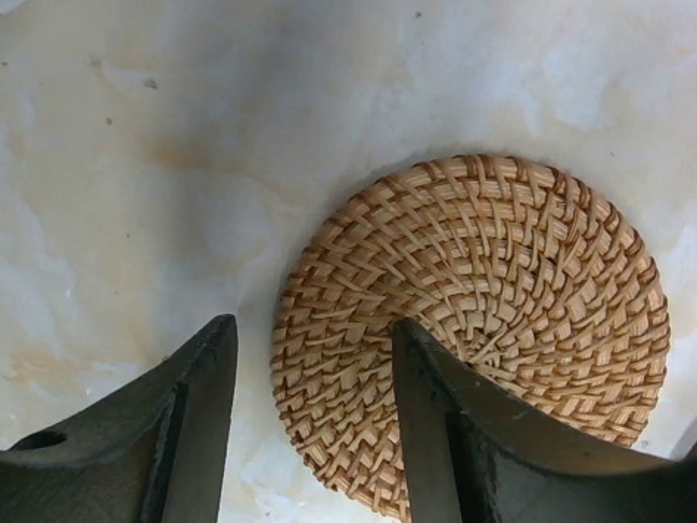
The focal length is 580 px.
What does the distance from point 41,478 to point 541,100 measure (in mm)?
138

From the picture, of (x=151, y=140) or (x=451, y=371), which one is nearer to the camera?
(x=451, y=371)

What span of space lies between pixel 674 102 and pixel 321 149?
89mm

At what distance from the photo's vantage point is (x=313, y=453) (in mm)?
163

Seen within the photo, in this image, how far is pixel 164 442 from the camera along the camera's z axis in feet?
0.264

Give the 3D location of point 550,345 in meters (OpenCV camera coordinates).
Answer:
(0.053, 0.022, 0.155)

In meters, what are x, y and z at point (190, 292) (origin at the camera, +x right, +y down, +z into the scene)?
(-0.043, 0.008, 0.153)

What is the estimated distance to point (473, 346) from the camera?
0.508 ft

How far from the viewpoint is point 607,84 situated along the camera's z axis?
14.7cm

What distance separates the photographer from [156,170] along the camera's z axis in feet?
0.476

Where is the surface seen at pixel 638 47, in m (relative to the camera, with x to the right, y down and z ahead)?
(0.071, -0.053, 0.145)

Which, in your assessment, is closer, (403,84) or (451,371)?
(451,371)

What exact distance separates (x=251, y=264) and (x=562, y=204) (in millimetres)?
81

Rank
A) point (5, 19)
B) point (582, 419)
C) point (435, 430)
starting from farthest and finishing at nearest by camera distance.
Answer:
1. point (582, 419)
2. point (5, 19)
3. point (435, 430)

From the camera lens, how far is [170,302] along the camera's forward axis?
0.503ft

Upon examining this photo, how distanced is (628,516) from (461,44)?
0.122 meters

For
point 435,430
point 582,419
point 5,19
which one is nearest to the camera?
point 435,430

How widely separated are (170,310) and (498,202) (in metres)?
0.091

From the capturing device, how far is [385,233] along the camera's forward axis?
0.146m

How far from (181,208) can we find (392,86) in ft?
0.204

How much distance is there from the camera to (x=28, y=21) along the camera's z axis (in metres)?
0.135

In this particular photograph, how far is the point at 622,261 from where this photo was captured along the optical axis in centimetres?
15.1
